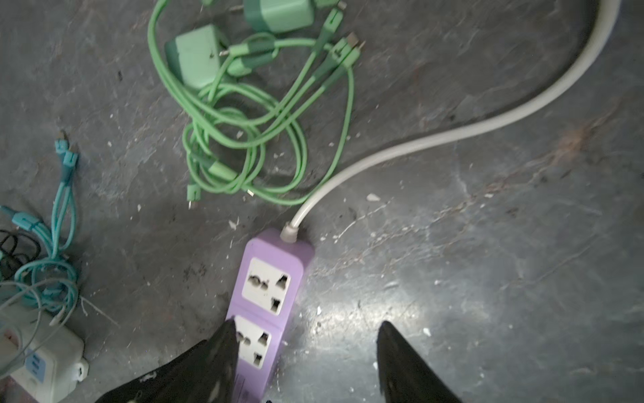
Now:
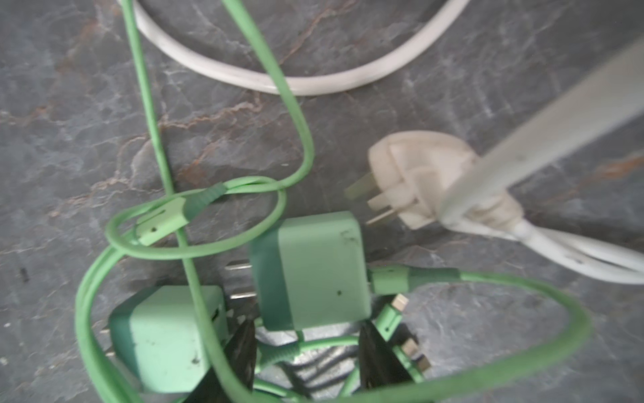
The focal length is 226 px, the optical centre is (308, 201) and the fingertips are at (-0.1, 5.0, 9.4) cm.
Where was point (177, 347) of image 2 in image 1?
[201, 49]
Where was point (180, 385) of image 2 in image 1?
[205, 79]
